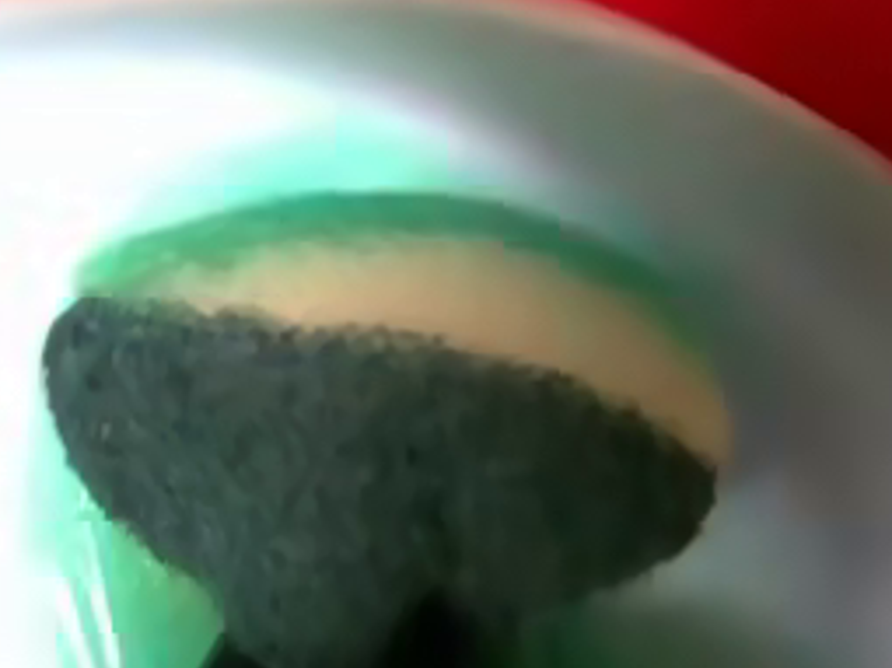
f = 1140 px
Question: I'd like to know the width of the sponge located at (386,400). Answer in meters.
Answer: Approx. 0.05 m

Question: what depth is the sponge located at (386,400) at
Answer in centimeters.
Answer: Approx. 9 cm

